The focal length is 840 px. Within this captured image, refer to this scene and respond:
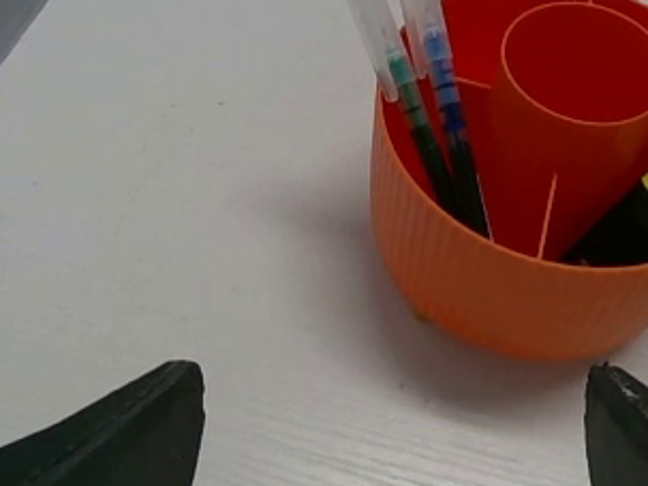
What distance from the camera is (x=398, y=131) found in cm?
32.5

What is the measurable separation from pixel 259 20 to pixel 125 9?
0.242 ft

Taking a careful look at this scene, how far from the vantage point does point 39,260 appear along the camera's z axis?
1.281ft

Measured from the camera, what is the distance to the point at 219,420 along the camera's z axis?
0.347 metres

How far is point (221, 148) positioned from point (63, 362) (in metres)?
0.131

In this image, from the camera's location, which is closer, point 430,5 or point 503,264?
point 503,264

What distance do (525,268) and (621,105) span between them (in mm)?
84

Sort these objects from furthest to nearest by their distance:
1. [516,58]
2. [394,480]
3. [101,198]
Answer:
1. [101,198]
2. [394,480]
3. [516,58]

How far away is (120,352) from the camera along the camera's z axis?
14.36 inches

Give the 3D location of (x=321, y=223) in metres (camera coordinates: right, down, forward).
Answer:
(0.000, -0.009, 0.402)

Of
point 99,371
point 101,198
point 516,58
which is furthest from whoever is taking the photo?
point 101,198

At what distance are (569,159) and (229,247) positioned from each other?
0.169m

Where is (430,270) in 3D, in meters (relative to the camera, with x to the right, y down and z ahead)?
(0.041, 0.011, 0.316)

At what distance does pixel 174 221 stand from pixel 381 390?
128 millimetres

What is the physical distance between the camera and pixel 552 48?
12.55 inches

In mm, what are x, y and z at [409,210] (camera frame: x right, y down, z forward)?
(32, -11, 305)

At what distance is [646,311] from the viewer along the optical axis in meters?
0.310

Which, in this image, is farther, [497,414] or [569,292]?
[497,414]

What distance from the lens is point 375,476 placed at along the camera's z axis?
1.091ft

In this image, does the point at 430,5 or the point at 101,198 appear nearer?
the point at 430,5

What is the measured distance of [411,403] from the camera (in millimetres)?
350

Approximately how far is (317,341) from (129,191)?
120mm

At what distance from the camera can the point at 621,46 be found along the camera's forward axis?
31.2 cm
